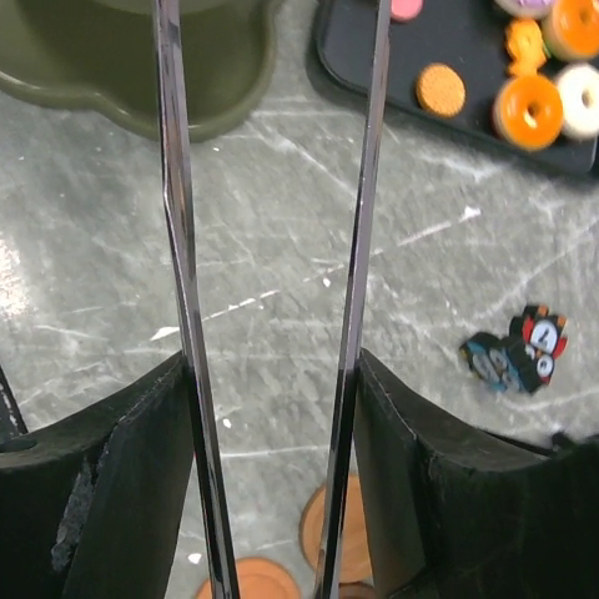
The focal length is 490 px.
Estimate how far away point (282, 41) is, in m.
0.418
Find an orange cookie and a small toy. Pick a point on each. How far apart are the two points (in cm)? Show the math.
Orange cookie: at (439, 86), depth ~ 44.8 cm
Small toy: at (523, 34), depth ~ 47.4 cm
Gap across the image ~ 11.0 cm
Depth gap = 47.4 - 44.8 = 2.6 cm
Distance = sqrt(gap across the image**2 + depth gap**2) = sqrt(11.0**2 + 2.6**2) = 11.3 cm
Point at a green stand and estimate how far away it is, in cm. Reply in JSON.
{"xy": [54, 53], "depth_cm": 34.9}
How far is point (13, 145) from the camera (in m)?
0.355
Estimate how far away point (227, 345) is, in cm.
39.6
